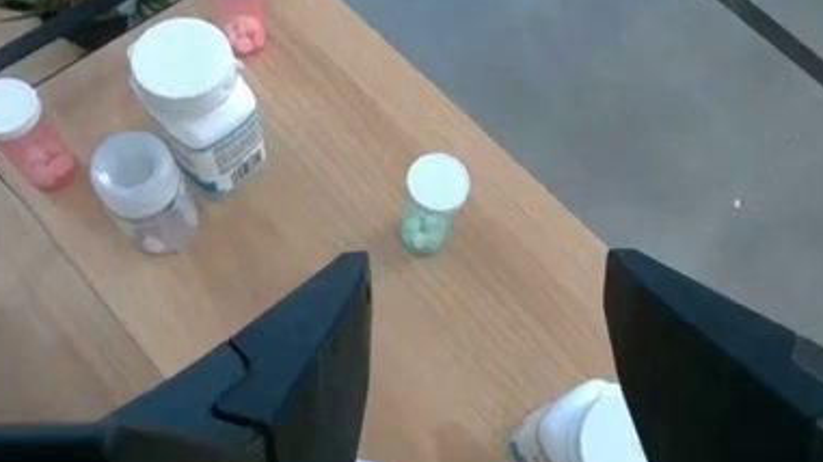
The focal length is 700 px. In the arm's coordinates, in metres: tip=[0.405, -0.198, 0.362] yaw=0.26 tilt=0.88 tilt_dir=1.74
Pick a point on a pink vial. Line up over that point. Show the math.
Pink vial: pixel (9, 117)
Going straight down, the gripper lands at: (404, 450)
Error right in the image ≈ -0.168 m
Error up in the image ≈ 0.115 m
Image right, in the arm's axes = (cos(yaw), sin(yaw)) = (cos(0.26), sin(0.26)) = (0.966, 0.257)
Image up, in the arm's axes = (-sin(yaw), cos(yaw)) = (-0.257, 0.966)
Move = error right × image right + error up × image up = -0.168 × (0.966, 0.257) + 0.115 × (-0.257, 0.966) = (-0.192, 0.068) m
Target = tip + move = (0.405, -0.198) + (-0.192, 0.068) = (0.213, -0.130) m
Distance to move = √((-0.192)² + 0.068²) = 0.204 m
Lined up already (within 0.02 m)? 0.204 ≥ 0.02, so no
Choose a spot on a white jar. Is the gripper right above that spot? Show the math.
White jar: pixel (191, 89)
Going straight down, the gripper lands at: (404, 450)
Error right in the image ≈ -0.092 m
Error up in the image ≈ 0.120 m
Image right, in the arm's axes = (cos(yaw), sin(yaw)) = (cos(0.26), sin(0.26)) = (0.966, 0.257)
Image up, in the arm's axes = (-sin(yaw), cos(yaw)) = (-0.257, 0.966)
Move = error right × image right + error up × image up = -0.092 × (0.966, 0.257) + 0.120 × (-0.257, 0.966) = (-0.120, 0.092) m
Target = tip + move = (0.405, -0.198) + (-0.120, 0.092) = (0.285, -0.106) m
Distance to move = √((-0.120)² + 0.092²) = 0.151 m
Lined up (within 0.02 m)? 0.151 ≥ 0.02, so no
